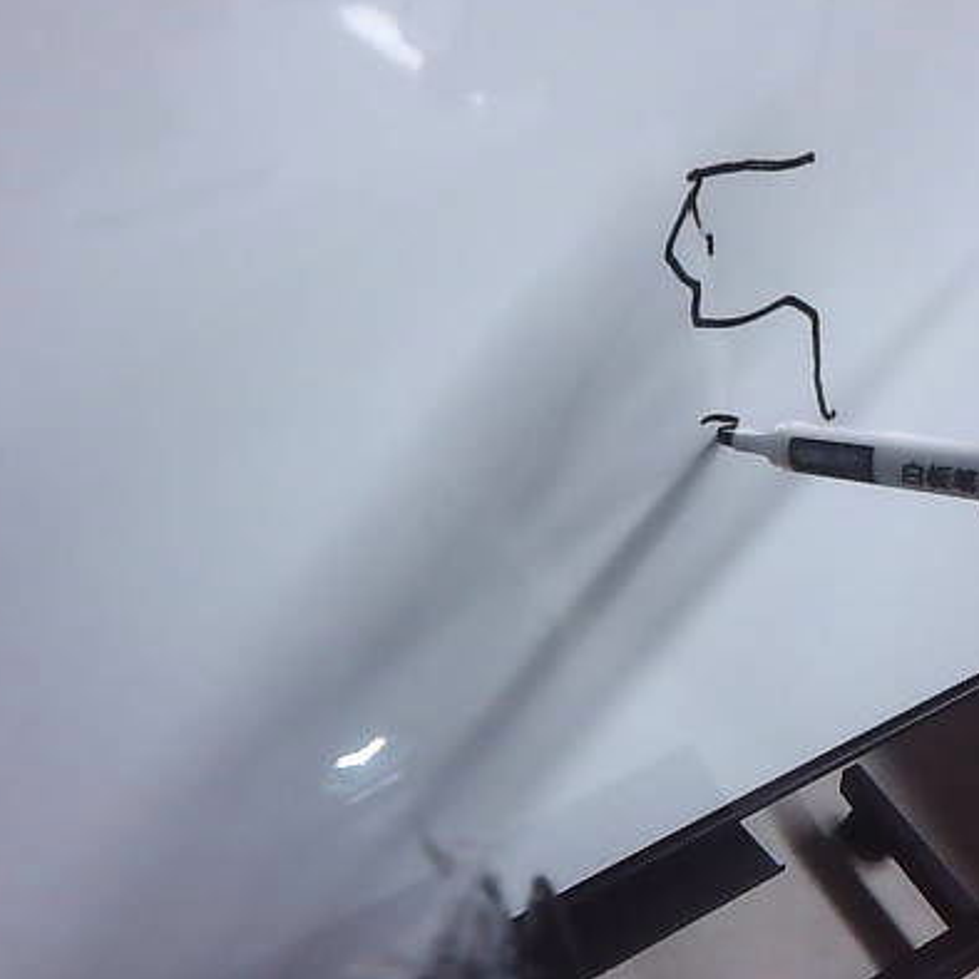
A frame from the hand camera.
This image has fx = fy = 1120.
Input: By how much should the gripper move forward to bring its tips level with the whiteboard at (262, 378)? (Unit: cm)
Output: The whiteboard at (262, 378) is 17.5 centimetres ahead.
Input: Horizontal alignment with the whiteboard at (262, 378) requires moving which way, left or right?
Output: Left, I think.
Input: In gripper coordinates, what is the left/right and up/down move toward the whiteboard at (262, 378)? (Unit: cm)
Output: The gripper should go 7.5 centimetres to the left and 3.0 centimetres down.
